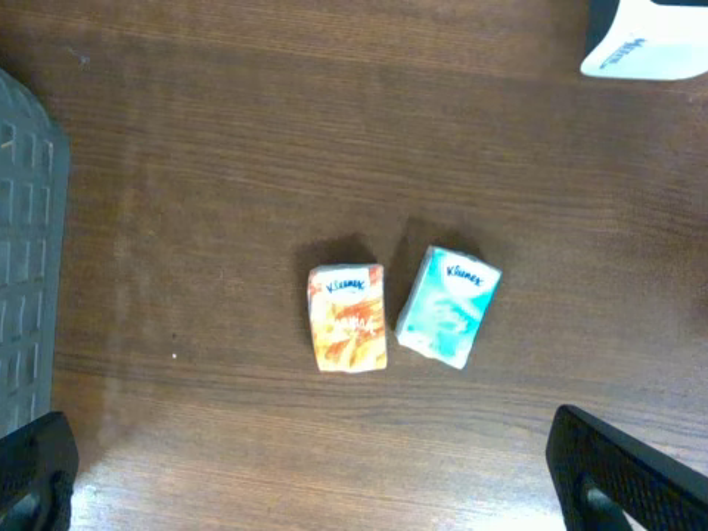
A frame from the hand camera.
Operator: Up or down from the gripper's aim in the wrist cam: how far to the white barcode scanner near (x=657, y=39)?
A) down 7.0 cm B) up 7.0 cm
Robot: B
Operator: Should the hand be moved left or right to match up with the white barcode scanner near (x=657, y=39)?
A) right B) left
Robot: A
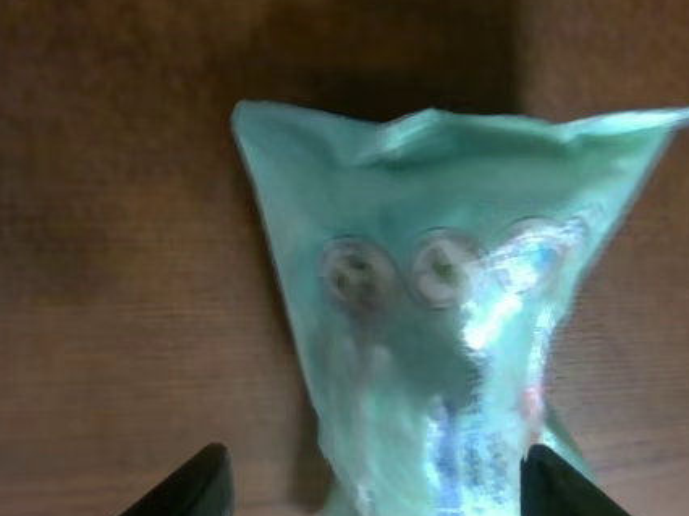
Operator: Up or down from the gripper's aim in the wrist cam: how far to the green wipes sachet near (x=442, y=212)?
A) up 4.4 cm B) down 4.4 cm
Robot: A
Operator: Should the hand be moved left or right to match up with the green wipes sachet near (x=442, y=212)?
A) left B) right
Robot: B
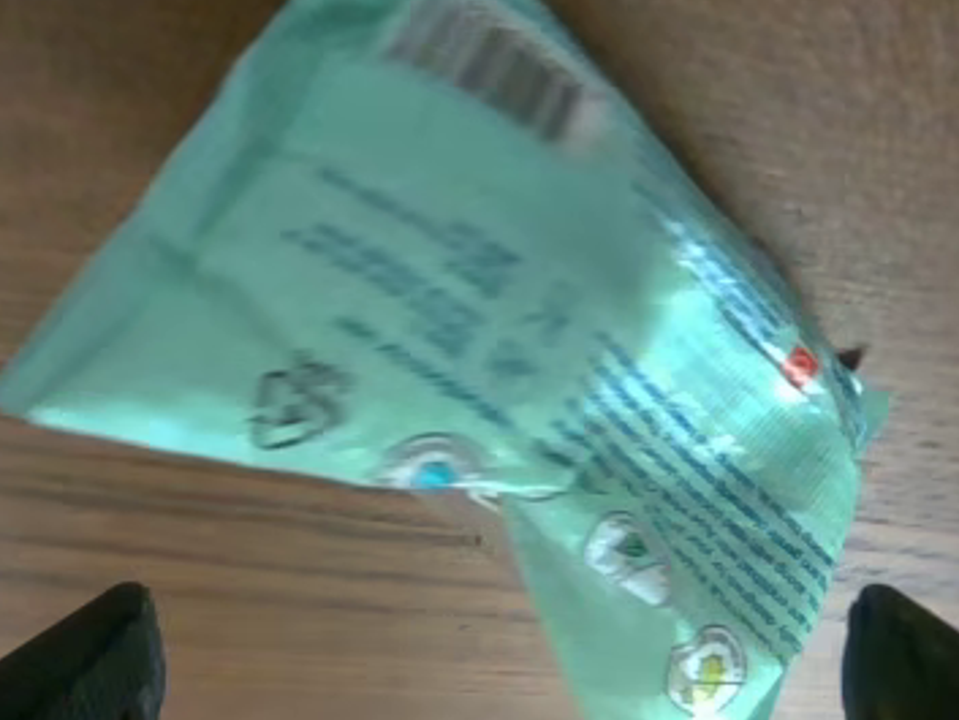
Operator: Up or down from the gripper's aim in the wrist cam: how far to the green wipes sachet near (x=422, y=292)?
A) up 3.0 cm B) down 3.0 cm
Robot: A
